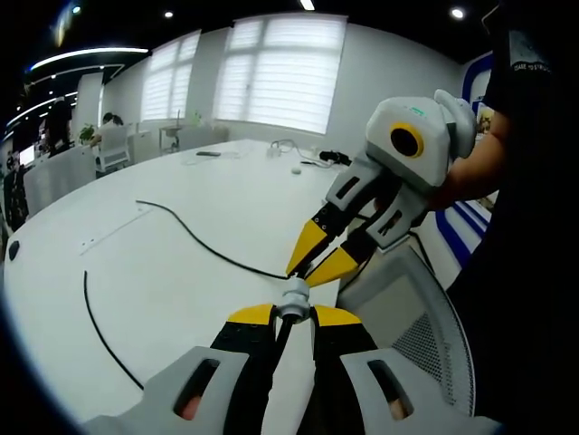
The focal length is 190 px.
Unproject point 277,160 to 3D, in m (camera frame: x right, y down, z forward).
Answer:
(-0.107, -0.397, 1.272)

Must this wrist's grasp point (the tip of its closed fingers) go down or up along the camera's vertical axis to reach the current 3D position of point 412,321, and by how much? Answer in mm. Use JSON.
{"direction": "down", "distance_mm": 81}

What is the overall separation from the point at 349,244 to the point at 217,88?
10.789 ft

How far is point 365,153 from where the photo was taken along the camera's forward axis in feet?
0.54

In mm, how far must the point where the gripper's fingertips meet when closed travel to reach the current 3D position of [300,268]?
46

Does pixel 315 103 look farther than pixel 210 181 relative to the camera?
Yes

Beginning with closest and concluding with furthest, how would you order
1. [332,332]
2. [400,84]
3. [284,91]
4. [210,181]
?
[332,332] → [210,181] → [400,84] → [284,91]

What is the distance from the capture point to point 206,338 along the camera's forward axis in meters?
0.23

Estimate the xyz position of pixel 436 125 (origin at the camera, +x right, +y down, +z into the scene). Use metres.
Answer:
(0.093, -0.060, 0.087)

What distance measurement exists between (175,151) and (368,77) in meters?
3.14

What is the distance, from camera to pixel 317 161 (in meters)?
1.48

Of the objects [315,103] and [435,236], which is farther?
[315,103]

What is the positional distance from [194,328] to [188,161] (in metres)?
1.01

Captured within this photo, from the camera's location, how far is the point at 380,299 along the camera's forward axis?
27.7 cm

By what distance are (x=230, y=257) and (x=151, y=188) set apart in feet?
1.70

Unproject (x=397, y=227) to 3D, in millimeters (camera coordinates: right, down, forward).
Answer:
(84, 7, 137)

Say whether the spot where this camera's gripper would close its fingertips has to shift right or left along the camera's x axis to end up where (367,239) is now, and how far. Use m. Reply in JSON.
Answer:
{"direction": "right", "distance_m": 0.056}

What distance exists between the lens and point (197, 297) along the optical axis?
287mm

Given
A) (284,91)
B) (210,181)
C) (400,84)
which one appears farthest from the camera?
(284,91)

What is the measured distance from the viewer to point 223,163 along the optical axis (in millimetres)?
1030

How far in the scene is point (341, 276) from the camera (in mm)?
143

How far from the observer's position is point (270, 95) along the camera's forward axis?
224.4 cm

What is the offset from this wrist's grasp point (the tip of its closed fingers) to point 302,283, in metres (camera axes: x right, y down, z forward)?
(0.003, -0.014, 0.011)

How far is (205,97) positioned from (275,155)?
227.0 centimetres

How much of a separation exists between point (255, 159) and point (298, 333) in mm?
1144

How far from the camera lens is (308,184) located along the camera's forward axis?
92.3 cm

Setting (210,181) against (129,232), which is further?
(210,181)
